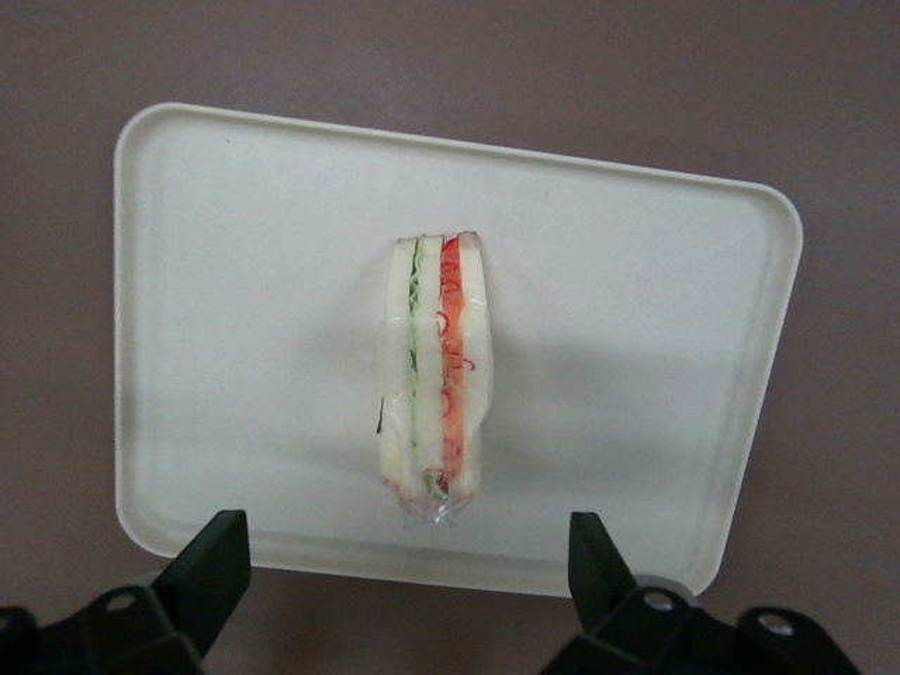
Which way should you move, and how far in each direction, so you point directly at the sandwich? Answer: 0.1 inches to the right, then 0.9 inches up.
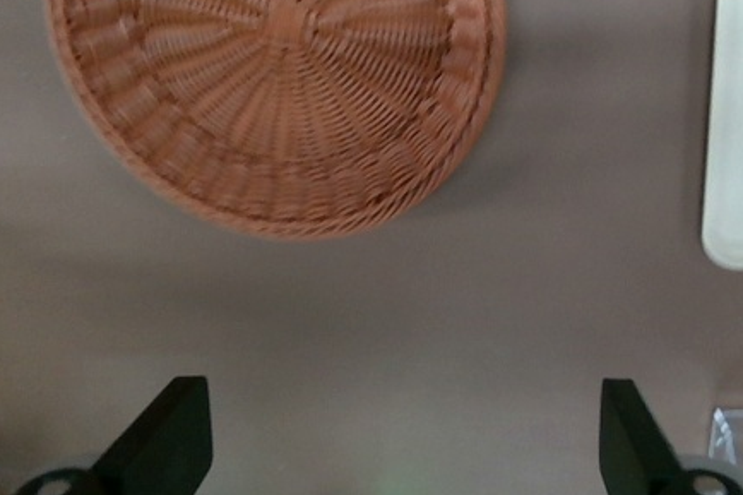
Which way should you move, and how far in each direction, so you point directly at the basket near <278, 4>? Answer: 4.4 inches to the left, then 4.7 inches up.
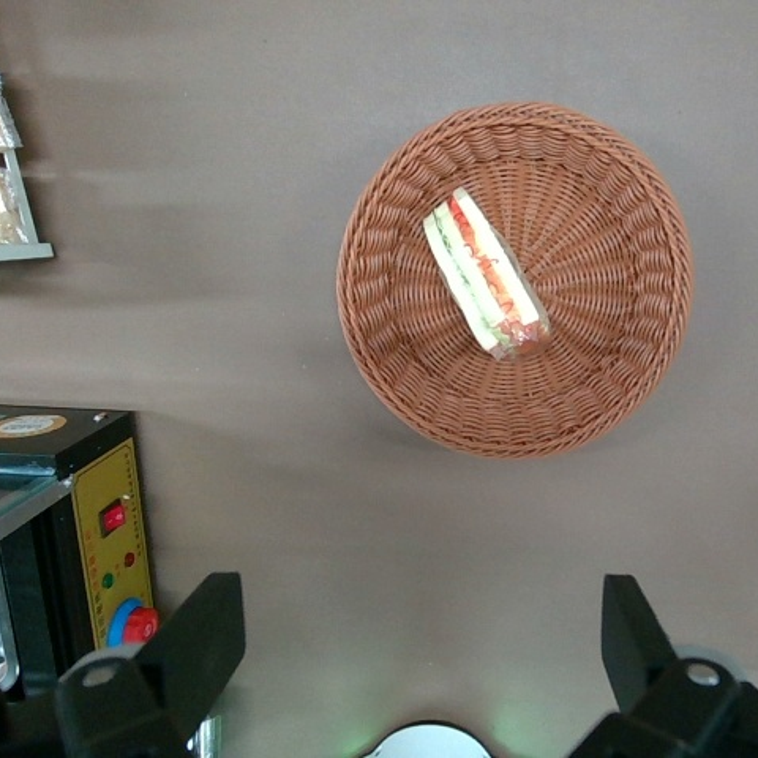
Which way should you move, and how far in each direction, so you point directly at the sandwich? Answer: 0.9 inches to the right, then 3.4 inches up.
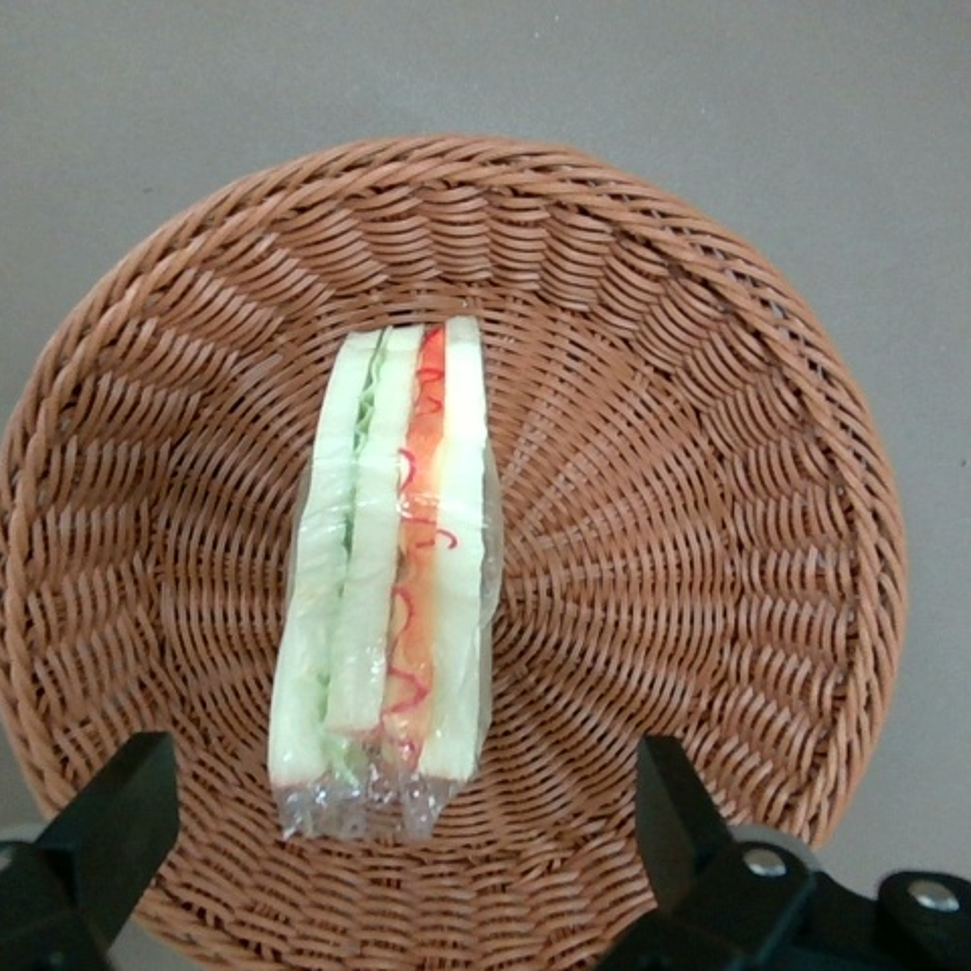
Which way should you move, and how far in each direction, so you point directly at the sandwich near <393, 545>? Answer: 0.3 inches to the left, then 1.3 inches up.
